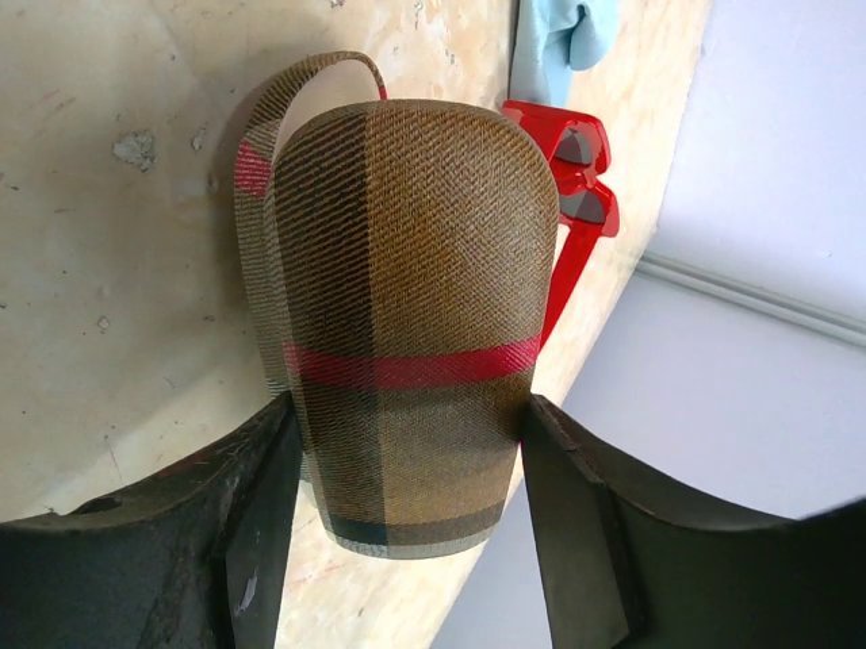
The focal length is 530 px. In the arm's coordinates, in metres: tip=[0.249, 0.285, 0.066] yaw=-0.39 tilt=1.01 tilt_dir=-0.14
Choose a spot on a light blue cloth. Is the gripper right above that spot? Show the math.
Light blue cloth: at (543, 68)
Spot straight below the gripper: (419, 400)
Error right in the picture ≈ 0.144 m
Error up in the picture ≈ 0.058 m
Picture right, in the arm's axes = (cos(yaw), sin(yaw)) = (cos(-0.39), sin(-0.39)) = (0.925, -0.380)
Picture up, in the arm's axes = (-sin(yaw), cos(yaw)) = (0.380, 0.925)
Move = error right * picture right + error up * picture up = 0.144 * (0.925, -0.380) + 0.058 * (0.380, 0.925) = (0.155, -0.001) m
New position = tip + move = (0.249, 0.285) + (0.155, -0.001) = (0.404, 0.284) m
Distance to move = sqrt(0.155^2 + (-0.001)^2) = 0.155 m
Lined up (within 0.02 m)? 0.155 >= 0.02, so no
